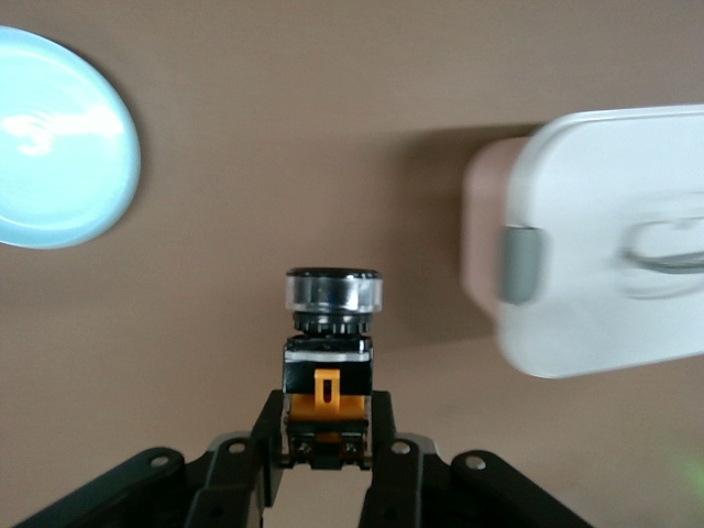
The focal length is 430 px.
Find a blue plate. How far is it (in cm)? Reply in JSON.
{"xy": [69, 143], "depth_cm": 38.8}
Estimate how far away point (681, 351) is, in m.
0.421
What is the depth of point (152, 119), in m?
0.401
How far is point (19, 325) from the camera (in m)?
0.431
